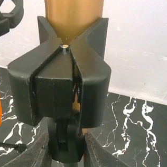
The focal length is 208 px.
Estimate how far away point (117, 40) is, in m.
0.382
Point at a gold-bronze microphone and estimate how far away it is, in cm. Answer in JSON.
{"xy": [75, 1], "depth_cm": 9.9}
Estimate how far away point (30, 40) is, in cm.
44.0
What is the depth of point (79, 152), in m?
0.121
